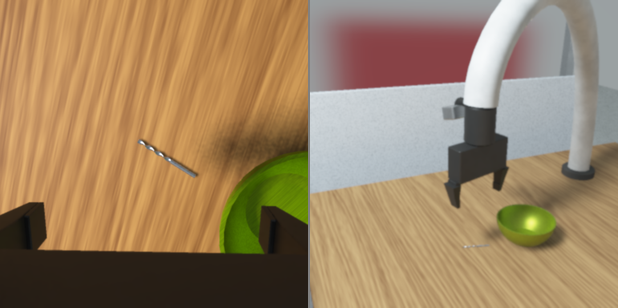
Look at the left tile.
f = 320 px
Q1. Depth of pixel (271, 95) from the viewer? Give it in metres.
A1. 0.232 metres.

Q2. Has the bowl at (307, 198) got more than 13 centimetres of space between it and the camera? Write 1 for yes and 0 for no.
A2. 1

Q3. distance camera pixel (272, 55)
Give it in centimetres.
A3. 22.6 centimetres.

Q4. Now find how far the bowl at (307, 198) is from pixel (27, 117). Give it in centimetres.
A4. 22.5 centimetres.

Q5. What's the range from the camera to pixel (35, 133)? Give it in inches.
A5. 9.8 inches.

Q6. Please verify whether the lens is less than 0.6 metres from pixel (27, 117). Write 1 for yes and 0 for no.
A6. 1

